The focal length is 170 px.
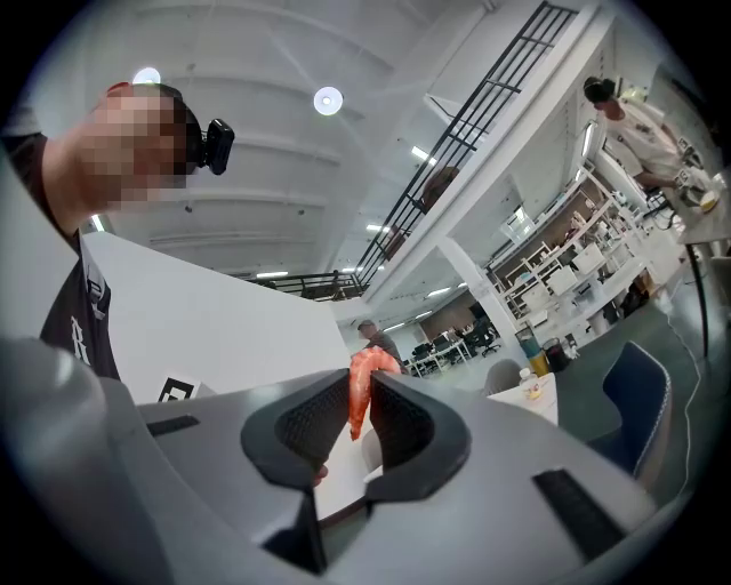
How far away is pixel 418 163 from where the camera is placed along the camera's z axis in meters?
4.815

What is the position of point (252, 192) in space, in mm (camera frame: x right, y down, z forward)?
(-2901, -2557, 3734)

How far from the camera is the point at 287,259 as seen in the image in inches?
248.51

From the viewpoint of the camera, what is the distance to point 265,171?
3469 millimetres

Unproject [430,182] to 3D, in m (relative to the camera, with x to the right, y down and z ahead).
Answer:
(1.231, -1.975, 2.756)

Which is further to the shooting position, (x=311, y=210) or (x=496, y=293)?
(x=311, y=210)

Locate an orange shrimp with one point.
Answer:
(362,385)

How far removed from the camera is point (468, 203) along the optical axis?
204.3 centimetres

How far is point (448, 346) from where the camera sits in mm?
5626

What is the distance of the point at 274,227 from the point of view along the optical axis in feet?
16.213

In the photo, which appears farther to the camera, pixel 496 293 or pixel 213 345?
pixel 496 293

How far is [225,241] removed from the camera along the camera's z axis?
4.491 metres

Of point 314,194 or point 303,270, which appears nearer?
point 314,194

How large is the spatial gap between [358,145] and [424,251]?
3.371m

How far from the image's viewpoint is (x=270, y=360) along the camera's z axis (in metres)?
1.262

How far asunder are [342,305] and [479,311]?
217.39 inches

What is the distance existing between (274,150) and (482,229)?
505.7 centimetres

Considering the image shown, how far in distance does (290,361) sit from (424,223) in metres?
2.654
